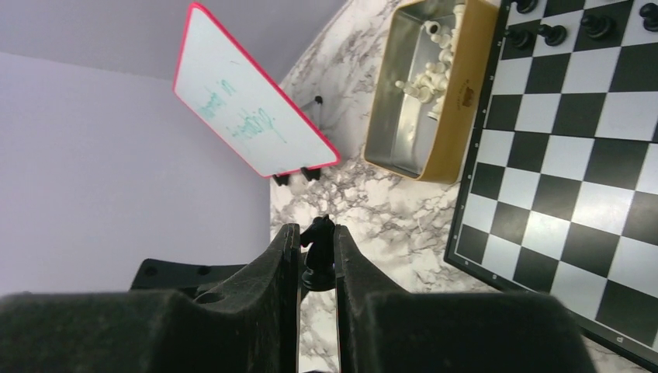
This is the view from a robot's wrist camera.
**Question:** How far does the spot at pixel (309,171) lie from the point of view of this shot?
**Answer:** about 0.635m

**Question:** How far apart, point to point, are the spot at pixel (309,171) and the spot at pixel (173,193)?
**Answer:** about 0.391m

**Question:** does the camera sit more than 0.42m from the spot at pixel (173,193)
True or false?
**Answer:** true

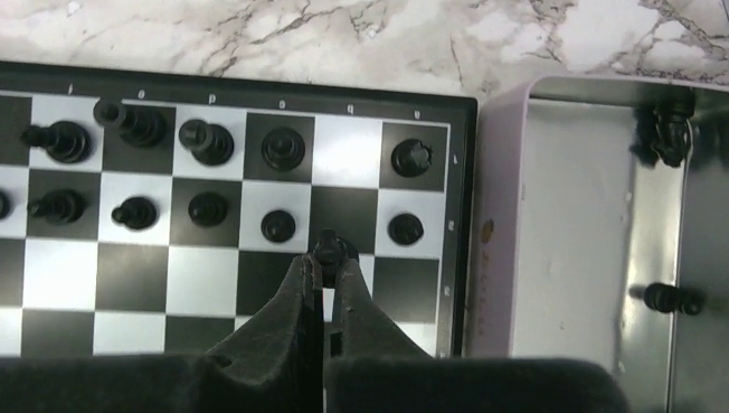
**Question:** How far does the spot at pixel (195,230) lie from the point of view of this shot?
**Answer:** about 0.219m

**Question:** How far apart, point to point, are the spot at pixel (365,311) and the spot at pixel (416,58)?
**Answer:** about 0.178m

**Question:** does the camera sit more than 0.1m from the spot at pixel (189,284)
True or false?
**Answer:** true

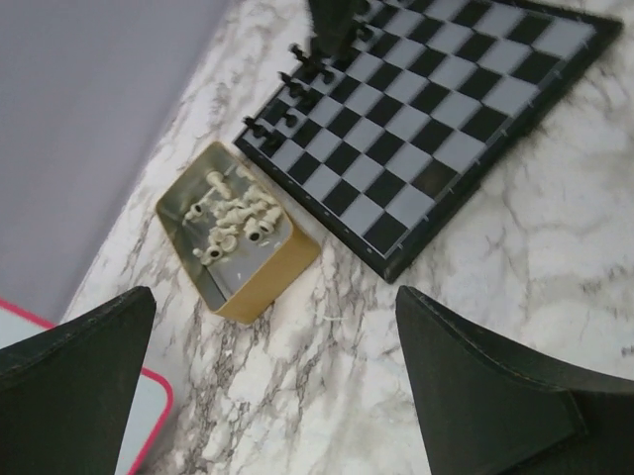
**Question:** How far does the spot at pixel (422,282) lie from the point of view of this shot?
**Answer:** about 0.365m

**Question:** How far apart, point to point, are the spot at pixel (625,307) and the spot at pixel (343,25)?
**Answer:** about 0.257m

**Question:** does the camera sit more than 0.5m from the spot at pixel (343,25)
True or false?
**Answer:** false

